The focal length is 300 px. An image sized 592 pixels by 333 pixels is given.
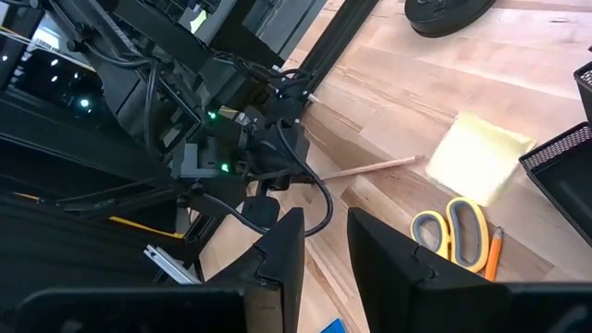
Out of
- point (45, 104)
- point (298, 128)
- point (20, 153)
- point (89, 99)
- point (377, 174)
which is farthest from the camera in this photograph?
point (89, 99)

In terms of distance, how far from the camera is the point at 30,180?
6.852 feet

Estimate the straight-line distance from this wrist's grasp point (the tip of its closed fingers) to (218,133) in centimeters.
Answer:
22.2

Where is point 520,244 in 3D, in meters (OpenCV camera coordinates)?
(0.188, 0.067, 0.255)

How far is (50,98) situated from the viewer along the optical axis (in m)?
2.604

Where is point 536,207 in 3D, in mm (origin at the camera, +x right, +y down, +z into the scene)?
(204, 35, 258)

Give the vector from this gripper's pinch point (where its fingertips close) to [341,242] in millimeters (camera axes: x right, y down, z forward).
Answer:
(42, 80, 281)

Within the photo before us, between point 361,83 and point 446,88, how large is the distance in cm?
15.0

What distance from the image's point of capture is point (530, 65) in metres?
0.310

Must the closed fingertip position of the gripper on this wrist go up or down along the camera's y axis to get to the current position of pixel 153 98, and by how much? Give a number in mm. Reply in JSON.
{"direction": "up", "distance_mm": 86}

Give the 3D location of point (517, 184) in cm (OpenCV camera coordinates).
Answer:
(19.9, 1.6, 27.4)

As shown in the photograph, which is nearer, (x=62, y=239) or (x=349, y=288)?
(x=349, y=288)

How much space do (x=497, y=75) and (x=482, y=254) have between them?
0.200m

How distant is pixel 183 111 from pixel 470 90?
1.053 ft

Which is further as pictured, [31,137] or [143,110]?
[31,137]

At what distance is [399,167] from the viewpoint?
0.374m

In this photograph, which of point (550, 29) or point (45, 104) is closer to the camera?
point (550, 29)

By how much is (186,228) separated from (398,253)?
671 mm

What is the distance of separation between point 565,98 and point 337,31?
396 mm

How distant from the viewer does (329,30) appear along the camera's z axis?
1.938 feet

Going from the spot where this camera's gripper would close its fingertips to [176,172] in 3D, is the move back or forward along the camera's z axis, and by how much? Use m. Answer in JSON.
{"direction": "forward", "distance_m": 0.181}

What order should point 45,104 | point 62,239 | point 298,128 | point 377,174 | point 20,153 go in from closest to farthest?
1. point 298,128
2. point 377,174
3. point 62,239
4. point 20,153
5. point 45,104

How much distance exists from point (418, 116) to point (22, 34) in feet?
11.116

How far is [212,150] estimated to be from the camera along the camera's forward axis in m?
0.291

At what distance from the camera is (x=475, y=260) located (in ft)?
0.877

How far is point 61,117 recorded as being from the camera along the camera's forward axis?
8.318 feet

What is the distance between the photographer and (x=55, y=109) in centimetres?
255.4
